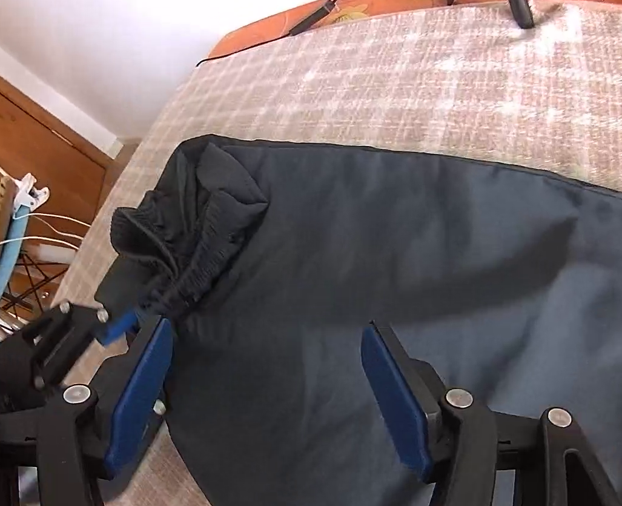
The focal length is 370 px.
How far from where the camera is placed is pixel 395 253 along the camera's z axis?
202 millimetres

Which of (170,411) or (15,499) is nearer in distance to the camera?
(15,499)

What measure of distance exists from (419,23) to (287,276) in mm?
258

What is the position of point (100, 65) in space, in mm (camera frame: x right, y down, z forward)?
(-581, -526, 833)

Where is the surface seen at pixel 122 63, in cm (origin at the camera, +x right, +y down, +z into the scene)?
(-47.8, -48.6, 78.4)

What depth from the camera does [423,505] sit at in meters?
0.136

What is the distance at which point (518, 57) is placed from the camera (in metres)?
0.219

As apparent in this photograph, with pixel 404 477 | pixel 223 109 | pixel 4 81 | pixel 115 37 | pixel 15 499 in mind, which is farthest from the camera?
pixel 4 81

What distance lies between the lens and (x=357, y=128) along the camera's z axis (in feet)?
0.895

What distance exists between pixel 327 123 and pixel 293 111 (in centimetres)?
4.9

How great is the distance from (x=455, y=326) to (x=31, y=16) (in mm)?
1148

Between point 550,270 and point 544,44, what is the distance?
18.0 cm

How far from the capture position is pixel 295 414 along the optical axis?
19.5 cm

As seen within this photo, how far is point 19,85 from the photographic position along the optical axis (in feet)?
3.418

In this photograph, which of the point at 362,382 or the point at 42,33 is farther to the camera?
the point at 42,33

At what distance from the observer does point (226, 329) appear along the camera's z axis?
245mm

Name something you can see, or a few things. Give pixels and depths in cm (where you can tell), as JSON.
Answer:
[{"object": "waistband", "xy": [192, 240]}, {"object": "pants", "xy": [470, 289], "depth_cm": 17.1}]

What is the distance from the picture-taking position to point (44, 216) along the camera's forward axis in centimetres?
118.2
